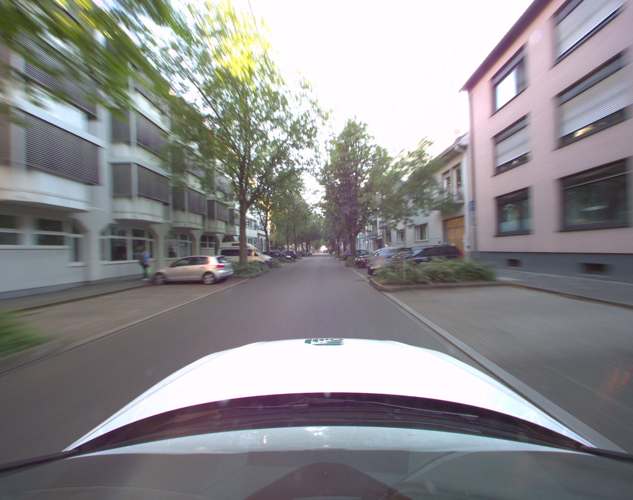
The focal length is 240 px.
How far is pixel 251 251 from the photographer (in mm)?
21955

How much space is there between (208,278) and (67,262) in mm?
5836

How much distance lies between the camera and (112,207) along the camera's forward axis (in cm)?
1253

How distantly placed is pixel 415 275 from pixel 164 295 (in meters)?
9.50

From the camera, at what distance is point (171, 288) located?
431 inches

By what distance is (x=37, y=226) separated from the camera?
9488 mm

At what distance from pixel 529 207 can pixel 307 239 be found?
216 ft

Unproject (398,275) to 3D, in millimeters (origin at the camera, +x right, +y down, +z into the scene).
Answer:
(2851, 980, 8698)

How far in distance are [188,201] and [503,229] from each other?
65.7 ft

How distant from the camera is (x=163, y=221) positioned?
14.9 m

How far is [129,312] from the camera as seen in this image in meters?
6.60

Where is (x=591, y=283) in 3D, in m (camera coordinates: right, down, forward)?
(8.00, 1.01, 7.01)

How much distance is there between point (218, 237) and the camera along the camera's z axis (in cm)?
2505

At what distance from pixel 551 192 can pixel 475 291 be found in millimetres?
5312

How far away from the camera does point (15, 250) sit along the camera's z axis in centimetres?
876

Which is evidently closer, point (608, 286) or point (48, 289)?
point (608, 286)

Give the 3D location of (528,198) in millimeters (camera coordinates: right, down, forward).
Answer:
(8900, -2112, 10138)

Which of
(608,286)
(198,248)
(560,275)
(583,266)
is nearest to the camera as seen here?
(608,286)

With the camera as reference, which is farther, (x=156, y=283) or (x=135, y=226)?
(x=135, y=226)

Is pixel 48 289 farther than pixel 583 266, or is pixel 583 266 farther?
pixel 48 289

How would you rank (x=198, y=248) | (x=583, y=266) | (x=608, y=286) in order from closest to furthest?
(x=608, y=286)
(x=583, y=266)
(x=198, y=248)

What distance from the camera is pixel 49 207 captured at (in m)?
9.17

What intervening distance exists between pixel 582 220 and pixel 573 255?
124 cm
